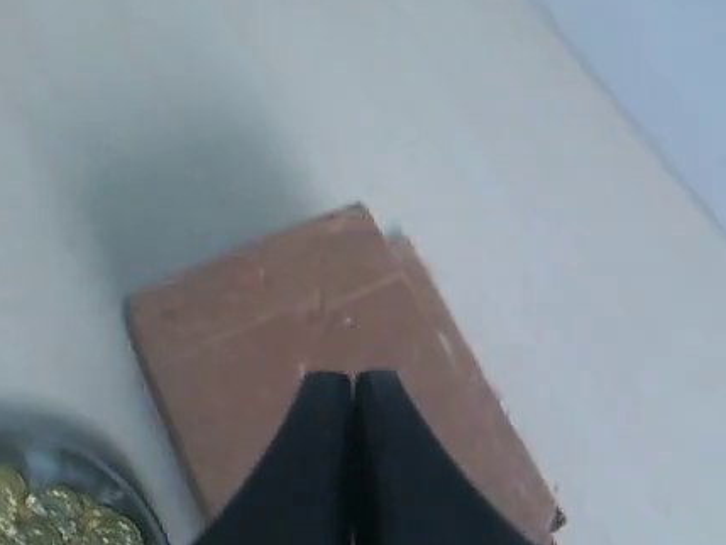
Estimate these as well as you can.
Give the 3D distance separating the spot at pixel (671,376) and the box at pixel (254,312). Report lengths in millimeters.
They're about 298 mm apart.
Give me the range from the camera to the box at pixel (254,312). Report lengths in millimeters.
The depth is 426 mm.
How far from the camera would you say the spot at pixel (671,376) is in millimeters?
Its depth is about 566 mm.
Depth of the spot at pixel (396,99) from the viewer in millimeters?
625 mm, roughly.
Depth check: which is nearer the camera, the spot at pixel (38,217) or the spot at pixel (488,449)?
The spot at pixel (488,449) is closest.
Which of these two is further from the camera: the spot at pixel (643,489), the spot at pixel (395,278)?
The spot at pixel (643,489).
